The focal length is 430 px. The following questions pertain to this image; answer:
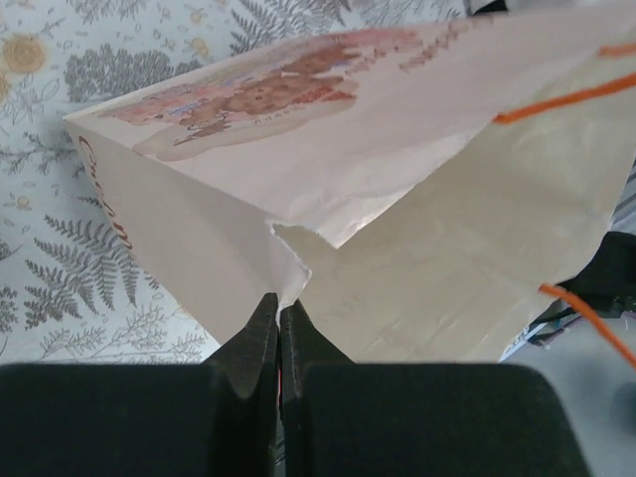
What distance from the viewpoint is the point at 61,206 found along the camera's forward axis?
33.0cm

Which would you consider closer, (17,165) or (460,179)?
(460,179)

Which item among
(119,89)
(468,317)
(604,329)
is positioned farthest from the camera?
(604,329)

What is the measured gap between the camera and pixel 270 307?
12.4cm

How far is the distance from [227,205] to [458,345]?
6.97 inches

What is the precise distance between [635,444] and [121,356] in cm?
78.4

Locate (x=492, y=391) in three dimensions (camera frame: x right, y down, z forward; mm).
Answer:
(14, 12, 34)

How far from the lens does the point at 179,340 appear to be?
1.224ft

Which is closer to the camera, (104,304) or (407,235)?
(407,235)

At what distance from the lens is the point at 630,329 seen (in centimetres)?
69.4

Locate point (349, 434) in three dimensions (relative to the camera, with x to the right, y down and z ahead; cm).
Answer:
(0.2, 1.4, 3.1)

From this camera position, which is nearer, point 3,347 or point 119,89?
point 3,347

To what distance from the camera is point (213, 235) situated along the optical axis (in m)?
0.16

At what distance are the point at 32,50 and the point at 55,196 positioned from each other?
11.6cm

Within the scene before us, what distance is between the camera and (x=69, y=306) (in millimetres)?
332

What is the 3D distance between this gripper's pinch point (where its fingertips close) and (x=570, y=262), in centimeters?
21.8

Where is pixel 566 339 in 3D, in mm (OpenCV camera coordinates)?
(350, 143, 622)

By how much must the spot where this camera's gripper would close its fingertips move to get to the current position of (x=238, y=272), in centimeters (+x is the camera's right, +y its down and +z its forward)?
(-1.7, -0.8, 0.5)

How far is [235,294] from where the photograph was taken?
0.533 feet

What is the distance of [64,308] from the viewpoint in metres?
0.33

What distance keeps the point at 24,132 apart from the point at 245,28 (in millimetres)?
218

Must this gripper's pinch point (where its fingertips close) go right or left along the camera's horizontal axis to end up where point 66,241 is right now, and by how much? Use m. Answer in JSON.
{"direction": "left", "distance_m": 0.192}

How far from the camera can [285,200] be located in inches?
4.93

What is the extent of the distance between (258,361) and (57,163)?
32.6cm

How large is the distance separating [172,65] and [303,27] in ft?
0.47

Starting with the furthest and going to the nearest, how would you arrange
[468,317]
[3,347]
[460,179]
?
1. [3,347]
2. [460,179]
3. [468,317]

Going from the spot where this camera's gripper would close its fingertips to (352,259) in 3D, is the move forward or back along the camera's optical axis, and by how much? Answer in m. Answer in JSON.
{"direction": "forward", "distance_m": 0.126}
